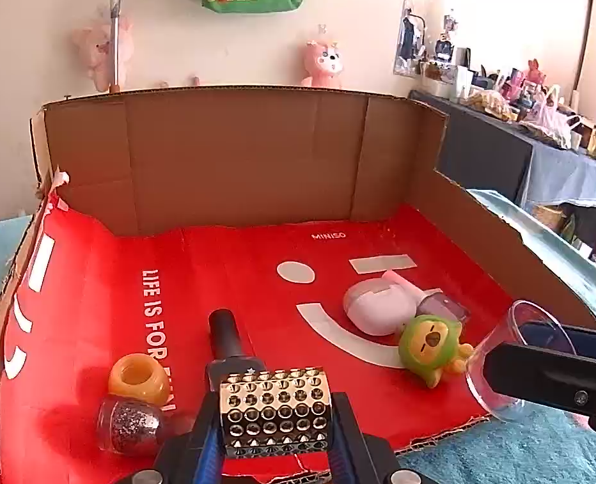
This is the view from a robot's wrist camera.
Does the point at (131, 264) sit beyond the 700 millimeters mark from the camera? no
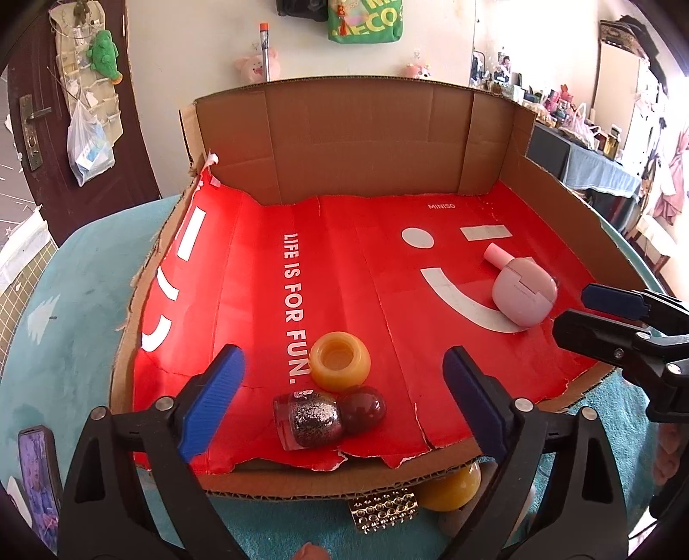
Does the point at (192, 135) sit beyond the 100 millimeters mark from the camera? yes
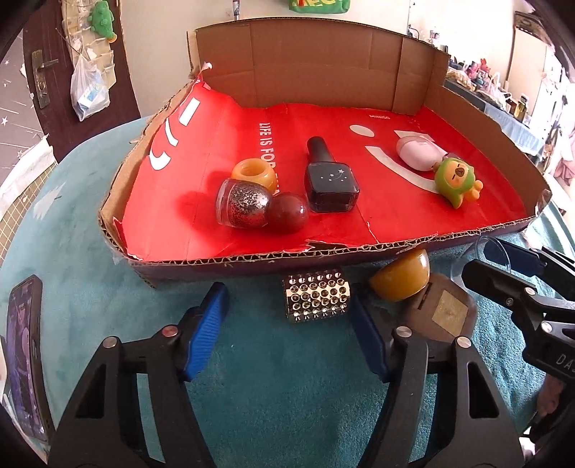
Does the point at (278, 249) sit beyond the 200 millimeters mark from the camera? no
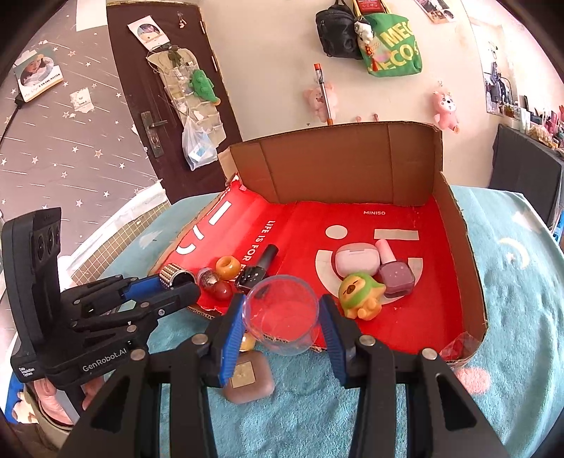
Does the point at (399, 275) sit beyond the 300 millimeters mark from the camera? no
